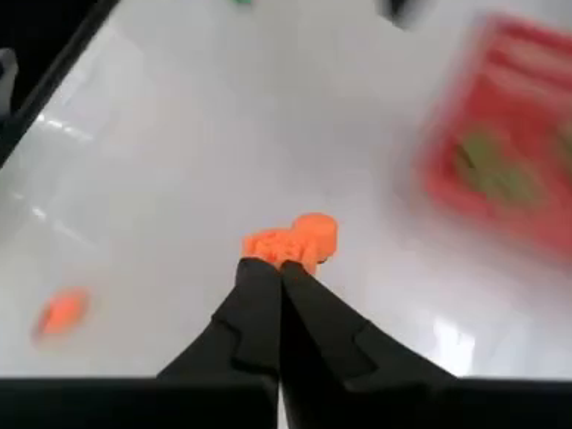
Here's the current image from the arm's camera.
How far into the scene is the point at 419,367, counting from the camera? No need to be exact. 6 centimetres.
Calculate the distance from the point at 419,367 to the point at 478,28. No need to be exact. 34 centimetres.
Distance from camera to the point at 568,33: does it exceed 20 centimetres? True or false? True.
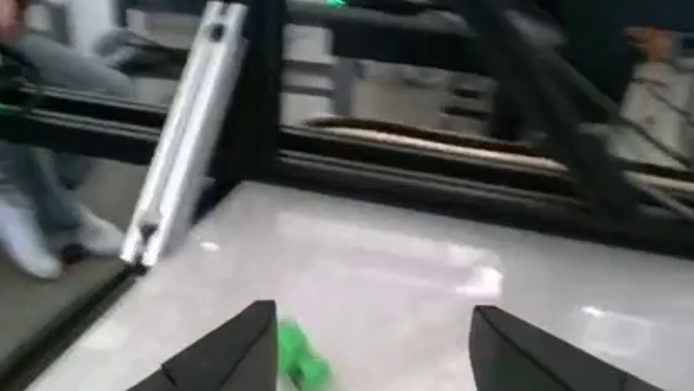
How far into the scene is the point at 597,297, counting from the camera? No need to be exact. 28 centimetres.
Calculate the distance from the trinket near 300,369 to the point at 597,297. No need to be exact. 17 centimetres.
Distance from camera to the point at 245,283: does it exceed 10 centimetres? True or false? True.
